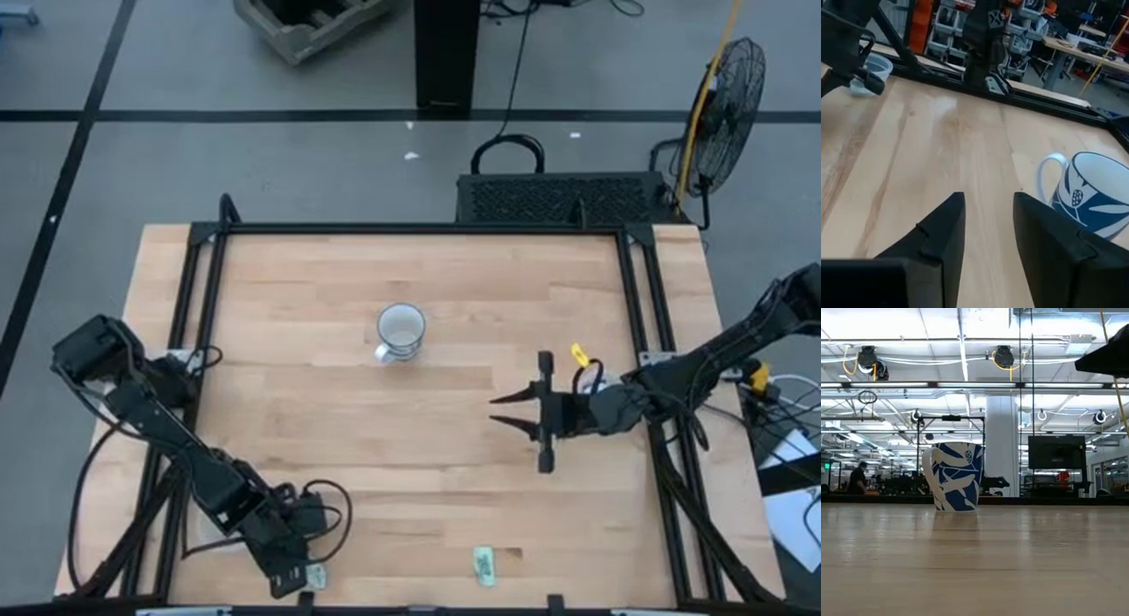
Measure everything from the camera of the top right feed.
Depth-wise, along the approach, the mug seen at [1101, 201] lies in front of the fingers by 13 cm.
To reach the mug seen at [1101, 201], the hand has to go right.
